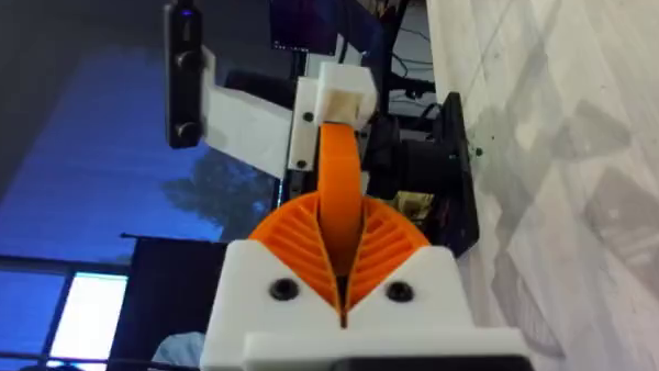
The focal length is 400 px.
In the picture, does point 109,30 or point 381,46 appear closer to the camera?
point 381,46

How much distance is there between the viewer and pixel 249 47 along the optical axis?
110.17 inches

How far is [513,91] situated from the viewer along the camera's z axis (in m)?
0.367

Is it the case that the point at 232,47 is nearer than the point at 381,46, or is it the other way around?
the point at 381,46

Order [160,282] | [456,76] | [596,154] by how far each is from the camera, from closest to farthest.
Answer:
[596,154], [456,76], [160,282]

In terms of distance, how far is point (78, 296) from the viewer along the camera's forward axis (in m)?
2.137

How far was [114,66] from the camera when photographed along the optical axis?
2566 millimetres

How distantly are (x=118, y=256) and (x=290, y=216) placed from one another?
233.6 cm

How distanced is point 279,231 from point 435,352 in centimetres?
8.7

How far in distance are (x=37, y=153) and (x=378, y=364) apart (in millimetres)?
2783

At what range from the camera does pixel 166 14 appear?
1.037ft

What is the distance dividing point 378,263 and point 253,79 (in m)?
0.260

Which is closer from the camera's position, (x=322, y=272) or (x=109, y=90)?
(x=322, y=272)

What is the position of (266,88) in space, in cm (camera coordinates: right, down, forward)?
(-5.8, -8.9, 36.6)

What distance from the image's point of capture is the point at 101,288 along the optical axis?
2.166 metres

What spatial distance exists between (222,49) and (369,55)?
2030mm

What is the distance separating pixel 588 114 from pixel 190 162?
2.371 meters

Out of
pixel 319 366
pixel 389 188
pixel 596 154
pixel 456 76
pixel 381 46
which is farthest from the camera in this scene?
pixel 381 46

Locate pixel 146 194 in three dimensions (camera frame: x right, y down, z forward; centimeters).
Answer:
(-104.9, 5.3, 231.4)

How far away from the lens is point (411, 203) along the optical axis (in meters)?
0.543

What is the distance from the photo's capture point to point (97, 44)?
2605 mm

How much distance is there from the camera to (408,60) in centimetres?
238.9

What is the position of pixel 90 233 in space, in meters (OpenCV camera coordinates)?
(-1.306, 0.261, 2.208)
